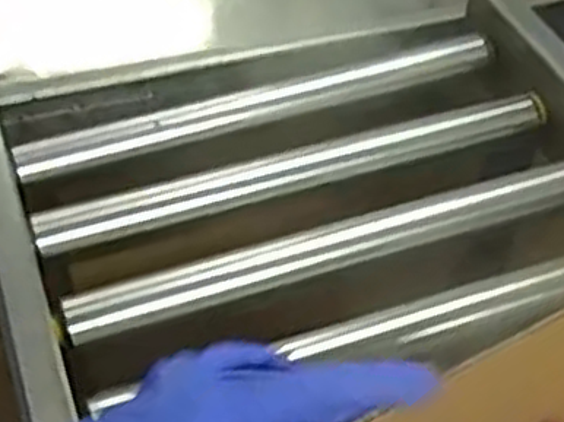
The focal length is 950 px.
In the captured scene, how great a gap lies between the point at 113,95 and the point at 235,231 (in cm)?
23.0

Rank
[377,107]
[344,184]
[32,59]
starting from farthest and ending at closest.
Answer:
[32,59]
[377,107]
[344,184]

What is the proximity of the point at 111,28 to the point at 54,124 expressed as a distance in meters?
0.339

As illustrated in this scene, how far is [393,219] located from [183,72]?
1.030 ft

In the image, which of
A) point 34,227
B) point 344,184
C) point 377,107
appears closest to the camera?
point 34,227

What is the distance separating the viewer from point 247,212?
0.869m

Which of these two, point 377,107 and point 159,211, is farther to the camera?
point 377,107

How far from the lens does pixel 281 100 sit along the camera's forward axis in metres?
0.953

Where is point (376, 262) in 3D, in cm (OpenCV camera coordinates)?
(8.3, 4.5, 82.9)

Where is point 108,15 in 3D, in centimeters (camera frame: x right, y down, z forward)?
(-23.3, -26.3, 128.3)

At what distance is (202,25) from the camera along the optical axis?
1328 millimetres

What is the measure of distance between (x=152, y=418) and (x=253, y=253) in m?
0.431

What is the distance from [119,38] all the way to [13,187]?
1.696ft

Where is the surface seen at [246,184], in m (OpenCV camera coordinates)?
(-0.032, -0.024, 0.860)

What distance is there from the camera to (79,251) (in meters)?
0.826

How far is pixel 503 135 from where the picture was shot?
0.933 metres

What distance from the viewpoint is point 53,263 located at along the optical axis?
0.810m

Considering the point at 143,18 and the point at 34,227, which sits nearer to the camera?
the point at 34,227

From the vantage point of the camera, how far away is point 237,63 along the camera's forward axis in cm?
101.8

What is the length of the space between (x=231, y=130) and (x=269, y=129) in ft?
0.134

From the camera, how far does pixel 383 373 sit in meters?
0.362

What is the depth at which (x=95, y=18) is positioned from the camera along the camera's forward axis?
1274 millimetres

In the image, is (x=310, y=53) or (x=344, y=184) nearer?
(x=344, y=184)
